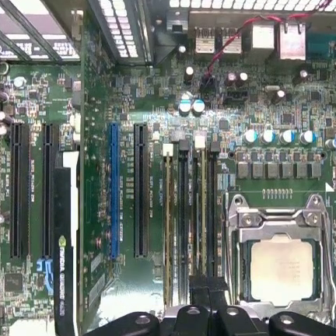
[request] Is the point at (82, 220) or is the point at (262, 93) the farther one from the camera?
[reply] The point at (262, 93).
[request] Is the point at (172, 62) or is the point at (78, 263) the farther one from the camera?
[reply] The point at (172, 62).
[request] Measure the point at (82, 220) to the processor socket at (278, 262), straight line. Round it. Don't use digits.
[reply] Fourteen centimetres.
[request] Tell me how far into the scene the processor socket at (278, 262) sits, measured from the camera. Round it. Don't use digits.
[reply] Twenty centimetres.
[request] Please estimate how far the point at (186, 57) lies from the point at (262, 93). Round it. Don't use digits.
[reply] Six centimetres.
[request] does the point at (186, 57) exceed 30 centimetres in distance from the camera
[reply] No.
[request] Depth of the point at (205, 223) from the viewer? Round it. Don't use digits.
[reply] Twenty-one centimetres.
